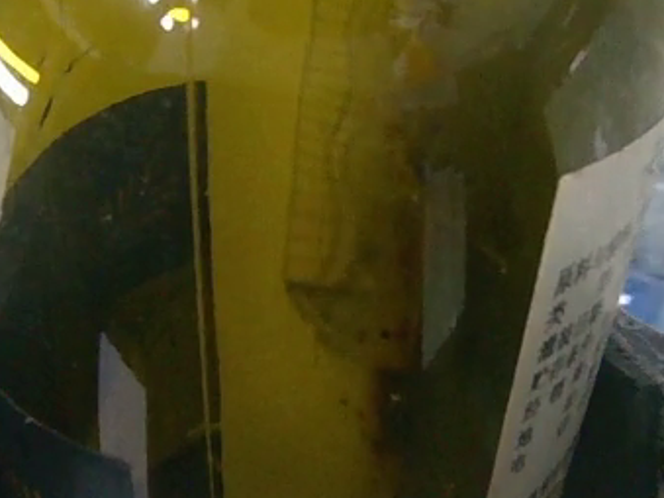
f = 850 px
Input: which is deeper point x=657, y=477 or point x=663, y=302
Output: point x=663, y=302
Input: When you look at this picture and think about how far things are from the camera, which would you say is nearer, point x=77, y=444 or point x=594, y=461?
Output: point x=77, y=444
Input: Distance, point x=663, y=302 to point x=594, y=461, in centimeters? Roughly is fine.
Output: approx. 38 centimetres
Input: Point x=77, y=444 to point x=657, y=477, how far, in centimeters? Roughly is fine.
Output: approx. 6 centimetres
